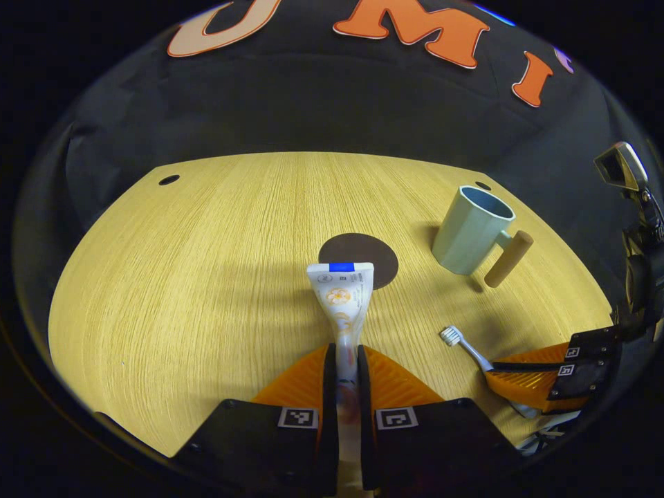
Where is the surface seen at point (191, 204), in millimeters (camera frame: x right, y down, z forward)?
(-241, -87, 316)

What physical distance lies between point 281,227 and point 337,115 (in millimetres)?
383

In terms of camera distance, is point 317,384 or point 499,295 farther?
point 499,295

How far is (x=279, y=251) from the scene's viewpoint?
25.1 centimetres

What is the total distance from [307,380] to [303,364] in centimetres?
1.7

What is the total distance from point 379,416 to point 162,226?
37.2cm

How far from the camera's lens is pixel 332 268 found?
138mm

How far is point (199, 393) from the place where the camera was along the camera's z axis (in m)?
0.112

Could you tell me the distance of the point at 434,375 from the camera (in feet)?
0.488

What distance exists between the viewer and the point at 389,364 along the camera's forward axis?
0.324ft

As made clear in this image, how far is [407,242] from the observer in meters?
0.282

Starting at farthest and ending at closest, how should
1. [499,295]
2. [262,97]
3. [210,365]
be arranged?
1. [262,97]
2. [499,295]
3. [210,365]

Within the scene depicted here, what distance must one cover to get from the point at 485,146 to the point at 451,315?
0.681m

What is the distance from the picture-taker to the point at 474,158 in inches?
22.39

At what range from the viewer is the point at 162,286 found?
0.195 metres

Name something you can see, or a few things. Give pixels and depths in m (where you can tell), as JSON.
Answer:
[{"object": "pale blue cup", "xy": [471, 229]}, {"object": "toothbrush", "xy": [466, 346]}, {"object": "light wooden desktop", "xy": [193, 277], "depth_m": 0.211}, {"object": "white toothpaste tube", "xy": [342, 297], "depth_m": 0.134}, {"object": "dark round coaster", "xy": [360, 258]}]

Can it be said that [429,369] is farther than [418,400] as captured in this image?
Yes

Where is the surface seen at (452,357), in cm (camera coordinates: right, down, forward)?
(11.2, 11.6, 16.1)
